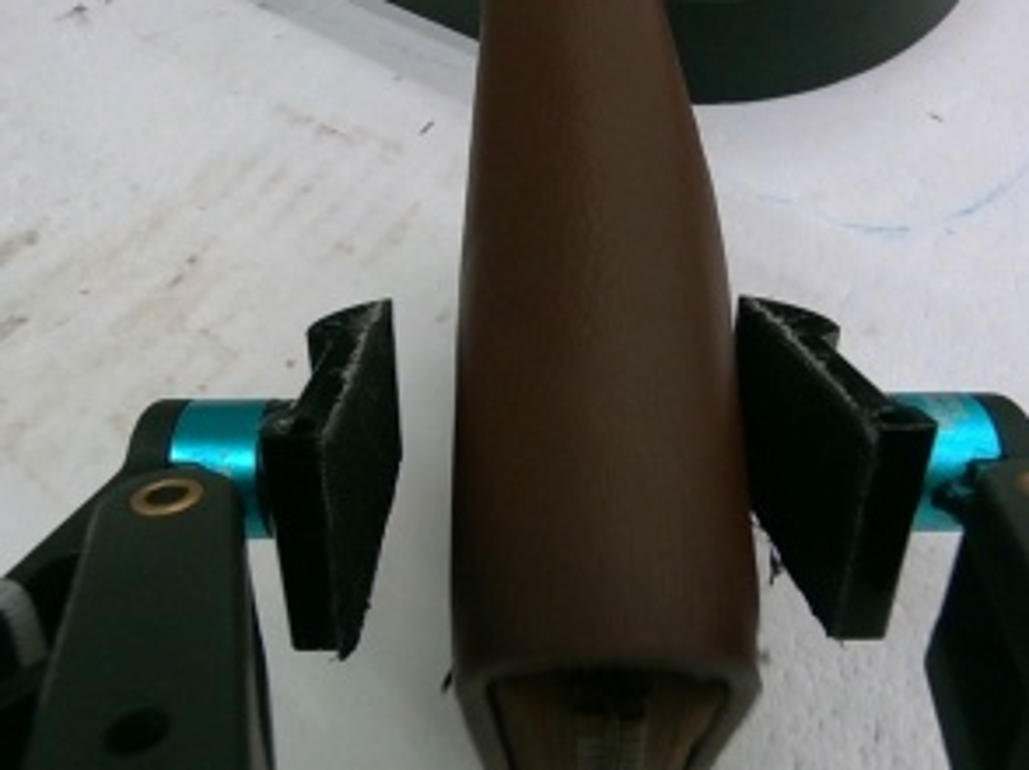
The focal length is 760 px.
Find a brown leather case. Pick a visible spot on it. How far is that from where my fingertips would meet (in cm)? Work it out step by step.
Where the fingertips would meet: pixel (563, 446), depth ≈ 11.2 cm
Brown leather case: pixel (603, 565), depth ≈ 7.5 cm
Forward = object depth - fingertip depth = 7.5 - 11.2 = -3.7 cm
Right of the fingertips ≈ 0.1 cm
Down from the fingertips ≈ 1.0 cm
Distance = sqrt(forward^2 + right^2 + down^2) = sqrt((-3.7)^2 + 0.1^2 + 1.0^2) = 3.8 cm
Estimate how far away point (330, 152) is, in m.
0.21
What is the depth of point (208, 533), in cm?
6.7
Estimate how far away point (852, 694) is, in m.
0.13
